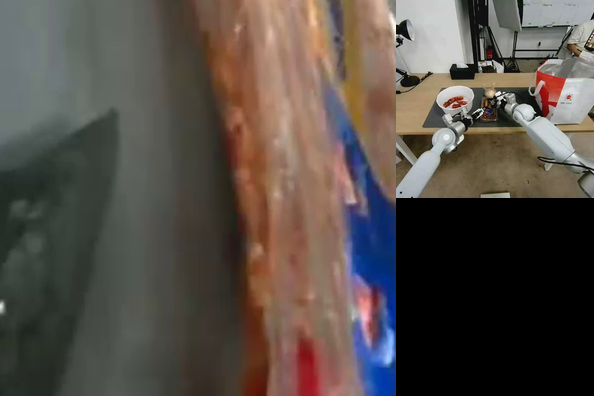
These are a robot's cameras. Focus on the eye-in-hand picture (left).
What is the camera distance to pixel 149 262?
0.459ft

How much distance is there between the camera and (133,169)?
145 millimetres

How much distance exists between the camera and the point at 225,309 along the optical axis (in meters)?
0.156

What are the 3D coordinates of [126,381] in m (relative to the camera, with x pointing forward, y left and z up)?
(0.125, 0.014, -0.027)

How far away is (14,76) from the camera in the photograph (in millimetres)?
126

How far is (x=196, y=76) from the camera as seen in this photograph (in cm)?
17.6

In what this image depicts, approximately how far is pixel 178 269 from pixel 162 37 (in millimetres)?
50

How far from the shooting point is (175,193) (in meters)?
0.154

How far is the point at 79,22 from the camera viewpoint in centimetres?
14.5

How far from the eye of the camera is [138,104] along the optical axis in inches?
6.03

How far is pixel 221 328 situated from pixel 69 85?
5.6 centimetres

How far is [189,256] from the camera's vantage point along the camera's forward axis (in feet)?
0.496

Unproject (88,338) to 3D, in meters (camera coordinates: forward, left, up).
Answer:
(0.121, 0.020, -0.020)

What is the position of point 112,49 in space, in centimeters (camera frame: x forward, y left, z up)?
(15.2, 2.0, 2.7)
